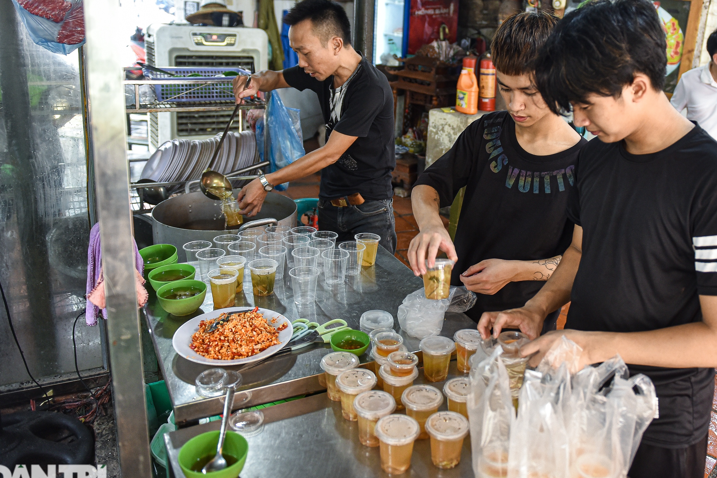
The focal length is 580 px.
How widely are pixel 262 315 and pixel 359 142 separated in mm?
1364

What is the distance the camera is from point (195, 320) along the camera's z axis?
6.52 feet

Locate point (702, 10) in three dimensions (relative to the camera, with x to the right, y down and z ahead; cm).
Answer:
(314, -209, 520)

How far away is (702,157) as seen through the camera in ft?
4.22

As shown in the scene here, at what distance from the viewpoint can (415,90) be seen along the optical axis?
709cm

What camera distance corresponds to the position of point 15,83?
292cm

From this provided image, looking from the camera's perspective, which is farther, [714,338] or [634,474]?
[634,474]

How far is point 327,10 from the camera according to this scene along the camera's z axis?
2958 millimetres

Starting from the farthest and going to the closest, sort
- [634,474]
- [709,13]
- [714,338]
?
[709,13], [634,474], [714,338]

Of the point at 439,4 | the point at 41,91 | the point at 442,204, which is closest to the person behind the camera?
the point at 442,204

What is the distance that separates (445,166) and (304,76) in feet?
5.30

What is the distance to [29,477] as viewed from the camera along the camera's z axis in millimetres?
2781

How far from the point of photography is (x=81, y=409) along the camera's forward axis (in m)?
3.33

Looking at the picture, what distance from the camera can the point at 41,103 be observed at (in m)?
3.01

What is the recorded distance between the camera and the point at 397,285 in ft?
7.81

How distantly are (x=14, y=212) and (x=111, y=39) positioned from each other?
2345 millimetres

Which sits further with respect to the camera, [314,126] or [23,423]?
[314,126]

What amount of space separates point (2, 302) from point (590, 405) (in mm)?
3106

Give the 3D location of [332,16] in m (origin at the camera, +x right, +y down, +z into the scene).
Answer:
(-0.13, -1.13, 2.96)

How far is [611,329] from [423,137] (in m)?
6.23

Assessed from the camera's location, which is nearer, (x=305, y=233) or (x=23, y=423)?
(x=305, y=233)

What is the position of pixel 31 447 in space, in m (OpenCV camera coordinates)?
(-1.59, 1.01, 2.89)

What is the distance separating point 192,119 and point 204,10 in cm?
129
